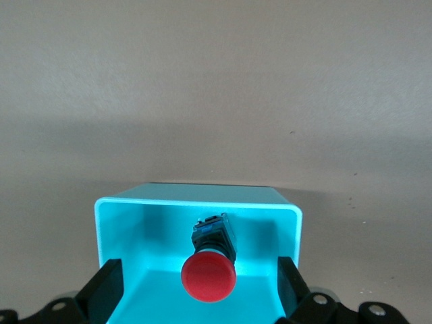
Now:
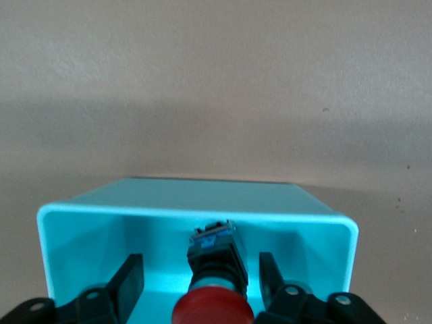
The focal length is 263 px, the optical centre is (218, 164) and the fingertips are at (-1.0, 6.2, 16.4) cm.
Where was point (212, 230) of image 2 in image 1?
[210, 221]
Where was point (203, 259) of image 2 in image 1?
[202, 239]
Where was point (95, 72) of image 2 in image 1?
[120, 99]
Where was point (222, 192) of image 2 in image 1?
[216, 191]
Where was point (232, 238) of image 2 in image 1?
[223, 224]
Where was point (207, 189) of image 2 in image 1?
[206, 190]
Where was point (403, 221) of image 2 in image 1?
[354, 215]
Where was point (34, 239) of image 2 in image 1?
[76, 230]
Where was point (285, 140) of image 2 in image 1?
[263, 154]
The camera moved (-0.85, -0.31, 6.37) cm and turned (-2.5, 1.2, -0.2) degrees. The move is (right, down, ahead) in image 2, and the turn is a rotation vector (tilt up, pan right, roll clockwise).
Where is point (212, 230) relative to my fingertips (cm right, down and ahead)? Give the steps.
In image 1: (210, 221)
Lens distortion: small
With the camera's turn undone = (210, 221) rotated by (2.5, -1.2, 0.2) degrees = (204, 209)
Disparity in y = 209 − 230 = -21 px
Pixels from centre = 209 − 164 = 45 px
Depth = (focal length × move down − pixels from centre × move ahead) ÷ disparity = (263 × (-0.31) − 45 × 6.37) ÷ (-21) = (-81.53 − 286.65) ÷ (-21) = -368.18 ÷ (-21) = 17.5 cm
Right of the camera = (x − centre x) × depth ÷ focal length = (212 − 218) × 17.5 ÷ 263 = -0.4 cm
Down from the camera = (y − centre y) × depth ÷ focal length = (230 − 164) × 17.5 ÷ 263 = 4.4 cm
Offset = (right, down, depth) − fingertips = (-0.4, 4.4, 17.5) − (-1.0, 6.2, 16.4) = (0.6, -1.8, 1.1) cm
Is that point where the fingertips would close? maybe
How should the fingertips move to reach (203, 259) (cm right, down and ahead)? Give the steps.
In image 1: (202, 239)
Lens distortion: small
With the camera's turn undone = (202, 239) rotated by (2.5, -1.2, 0.2) degrees = (196, 227)
Disparity in y = 227 − 259 = -32 px
Pixels from centre = 227 − 164 = 63 px
Depth = (focal length × move down − pixels from centre × move ahead) ÷ disparity = (263 × (-0.31) − 63 × 6.37) ÷ (-32) = (-81.53 − 401.31) ÷ (-32) = -482.84 ÷ (-32) = 15.1 cm
Right of the camera = (x − centre x) × depth ÷ focal length = (203 − 218) × 15.1 ÷ 263 = -0.9 cm
Down from the camera = (y − centre y) × depth ÷ focal length = (259 − 164) × 15.1 ÷ 263 = 5.5 cm
Offset = (right, down, depth) − fingertips = (-0.9, 5.5, 15.1) − (-1.0, 6.2, 16.4) = (0.1, -0.7, -1.3) cm
Is that point where the fingertips would close? yes
